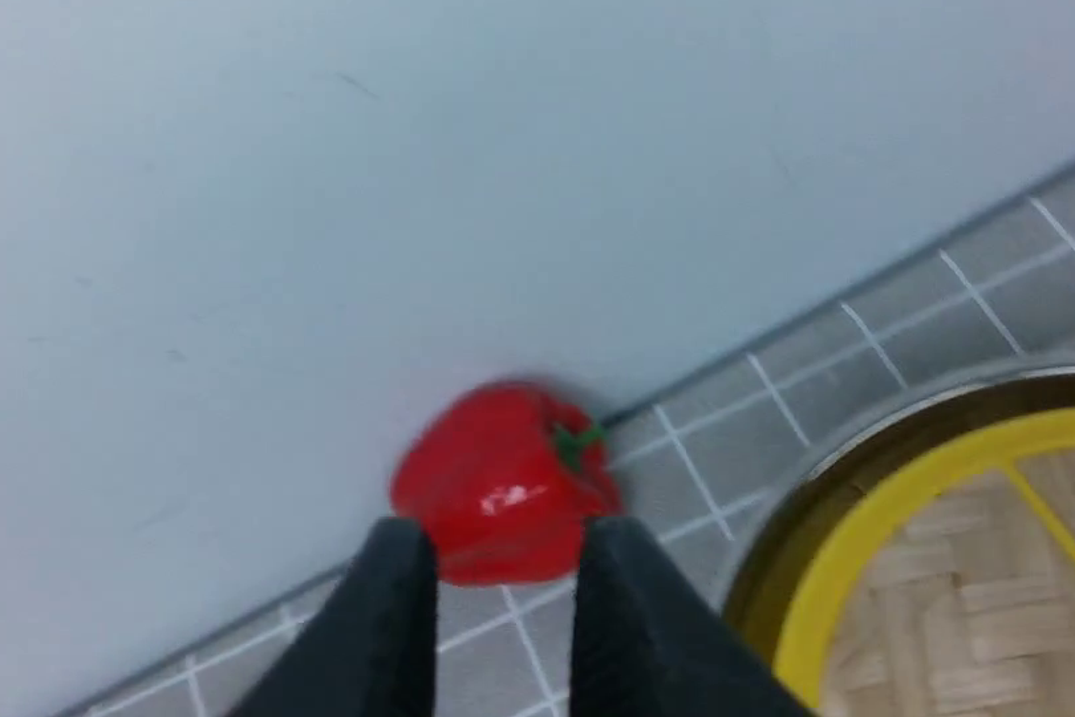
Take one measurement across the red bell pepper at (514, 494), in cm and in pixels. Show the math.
Real span ≈ 7.9 cm
Edges: (453, 404), (567, 572)
Apparent span = √((567 - 453)² + (572 - 404)²) = 203 px
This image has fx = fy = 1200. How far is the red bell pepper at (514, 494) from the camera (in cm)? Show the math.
Distance from the camera = focal length · real span / apparent span = 1200 · 7.9 / 203 = 46.7 cm
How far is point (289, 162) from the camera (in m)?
0.347
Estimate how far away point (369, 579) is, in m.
0.100
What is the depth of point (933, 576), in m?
0.370
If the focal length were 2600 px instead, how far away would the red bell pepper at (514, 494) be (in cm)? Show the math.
Distance from the camera = focal length · real span / apparent span = 2600 · 7.9 / 203 = 101.2 cm
